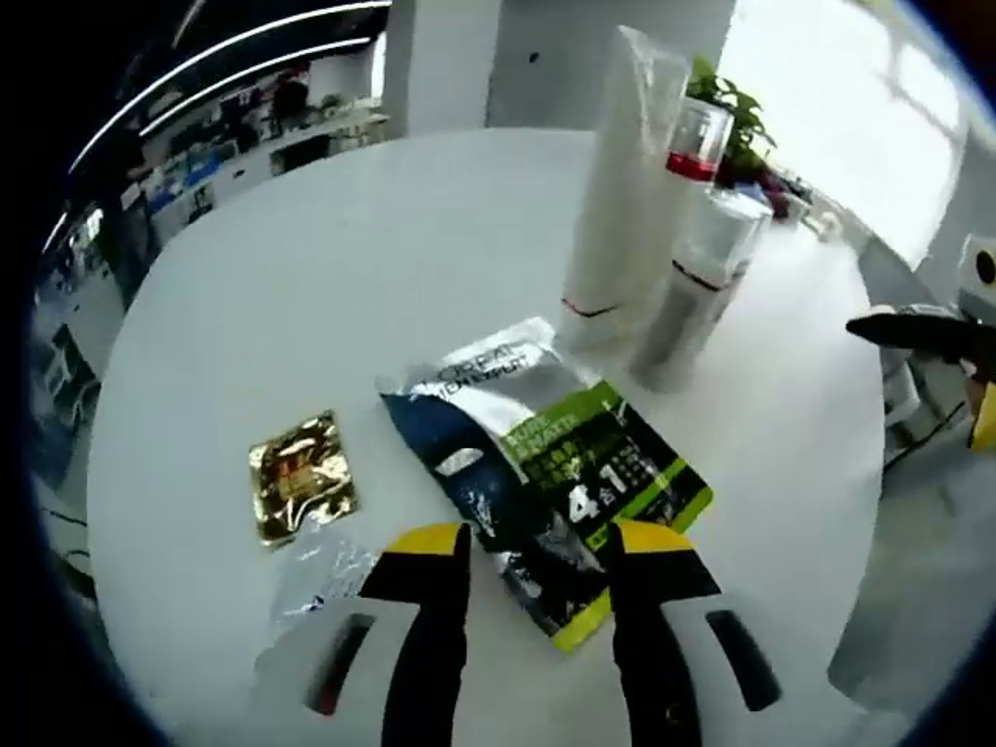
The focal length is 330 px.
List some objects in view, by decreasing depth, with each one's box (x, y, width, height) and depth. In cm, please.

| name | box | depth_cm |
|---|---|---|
| white squeeze tube | [557, 26, 134, 321] | 14.2 |
| gold foil packet | [249, 411, 109, 135] | 13.8 |
| white squeeze tube | [630, 190, 140, 201] | 12.0 |
| clear plastic wrapper | [271, 520, 109, 117] | 11.2 |

